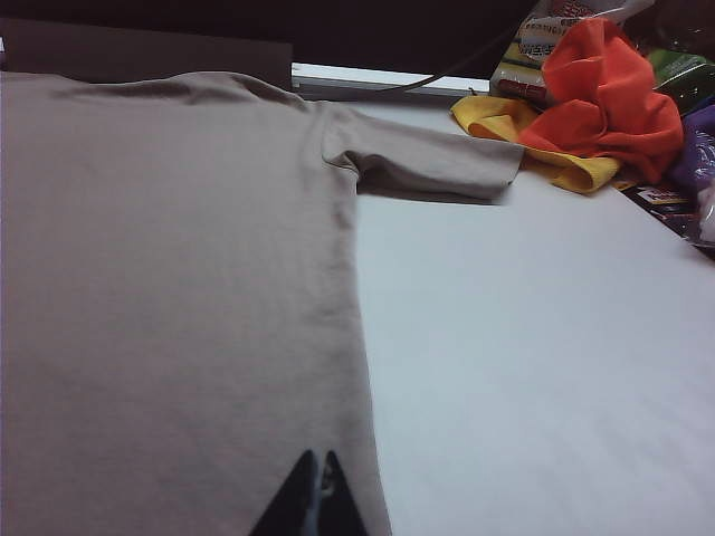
How far must you still advance to be level with the T-shirt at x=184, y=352? Use centimeters. No need to be exact. Number only.
Answer: 16
Left or right: where is the T-shirt relative to the jaws?
Answer: left
